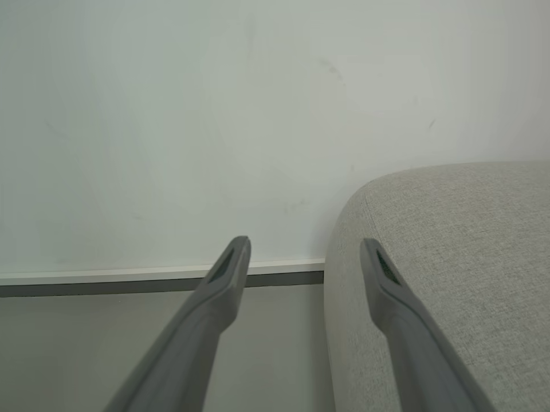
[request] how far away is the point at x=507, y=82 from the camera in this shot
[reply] 0.386 m
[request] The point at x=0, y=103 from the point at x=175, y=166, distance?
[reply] 0.256 m
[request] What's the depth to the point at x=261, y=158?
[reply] 0.475 m
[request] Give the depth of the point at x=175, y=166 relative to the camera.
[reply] 0.491 m
